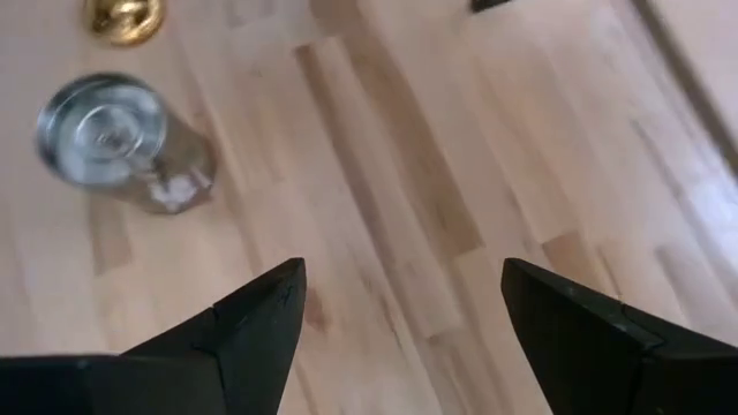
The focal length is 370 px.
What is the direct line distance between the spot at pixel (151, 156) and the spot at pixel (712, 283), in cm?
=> 45.4cm
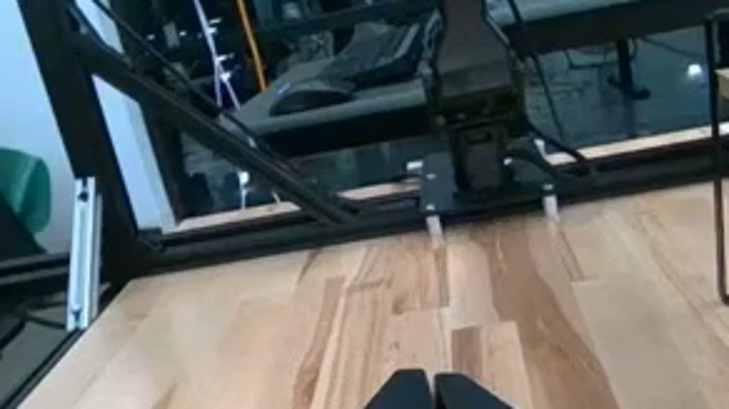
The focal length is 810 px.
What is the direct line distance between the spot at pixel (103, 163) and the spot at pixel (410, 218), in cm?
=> 29.7cm
